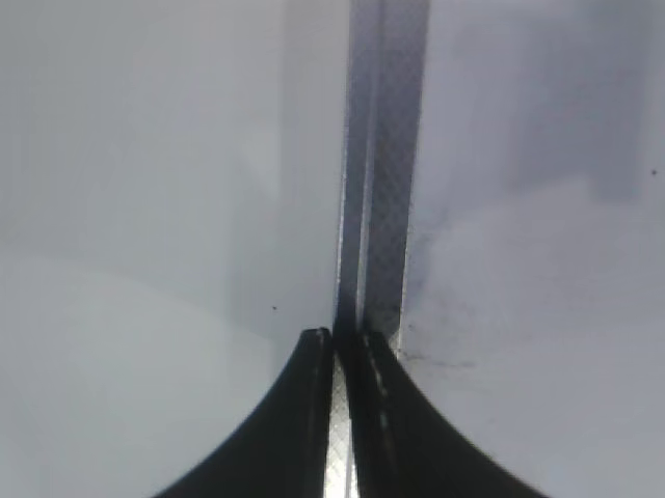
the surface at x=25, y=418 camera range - 14.0 centimeters
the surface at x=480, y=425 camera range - 13.6 centimeters
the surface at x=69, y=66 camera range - 12.3 centimeters
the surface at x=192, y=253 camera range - 13.1 centimeters
